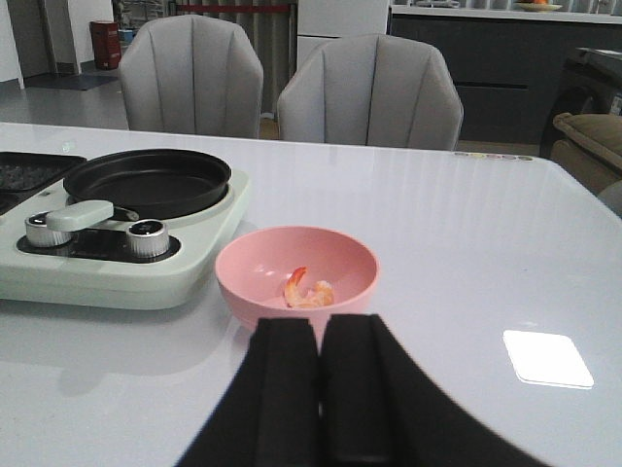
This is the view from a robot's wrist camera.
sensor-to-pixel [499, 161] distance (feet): 3
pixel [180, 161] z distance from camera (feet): 2
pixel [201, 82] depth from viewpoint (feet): 6
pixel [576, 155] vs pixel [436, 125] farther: pixel [576, 155]
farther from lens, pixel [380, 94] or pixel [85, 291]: pixel [380, 94]
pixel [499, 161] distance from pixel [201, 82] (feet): 4
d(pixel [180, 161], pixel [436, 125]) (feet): 3
